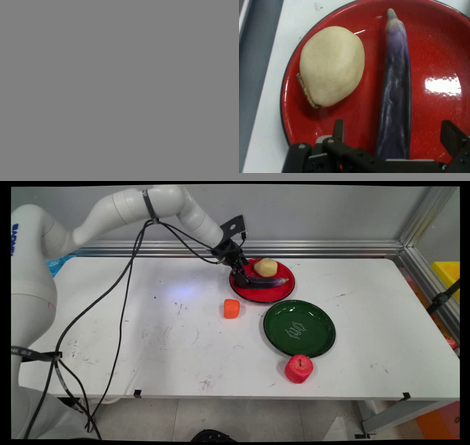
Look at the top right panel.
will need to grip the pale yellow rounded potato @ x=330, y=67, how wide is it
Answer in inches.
Roughly 3.2 in.
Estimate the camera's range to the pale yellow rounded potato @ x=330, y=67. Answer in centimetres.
I'd estimate 22.2 cm.
